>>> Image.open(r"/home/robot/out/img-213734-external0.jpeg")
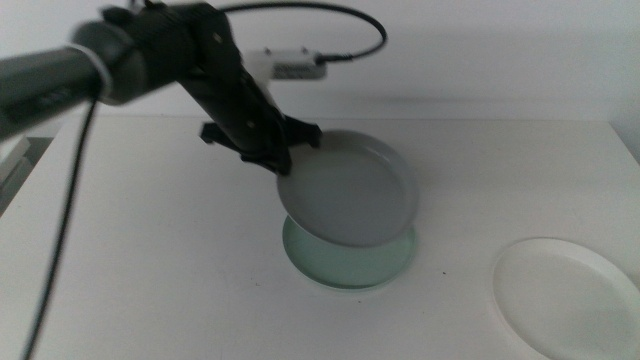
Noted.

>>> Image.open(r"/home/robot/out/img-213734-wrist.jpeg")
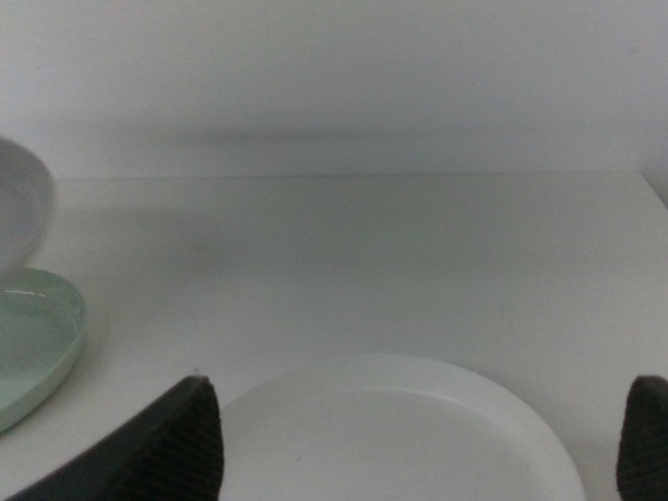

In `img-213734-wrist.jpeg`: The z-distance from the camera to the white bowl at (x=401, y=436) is 33 cm.
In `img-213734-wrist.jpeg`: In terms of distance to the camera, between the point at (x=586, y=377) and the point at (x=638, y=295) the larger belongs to the point at (x=638, y=295).
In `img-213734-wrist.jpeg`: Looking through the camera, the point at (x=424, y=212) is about 56 cm away.
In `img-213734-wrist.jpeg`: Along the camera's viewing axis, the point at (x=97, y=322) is 44 cm out.
